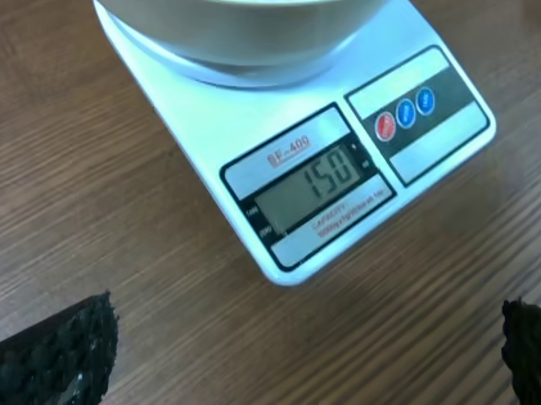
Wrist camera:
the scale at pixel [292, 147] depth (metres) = 0.20
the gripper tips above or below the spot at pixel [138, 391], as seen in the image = above
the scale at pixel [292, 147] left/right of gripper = left
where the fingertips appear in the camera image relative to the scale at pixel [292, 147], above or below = below
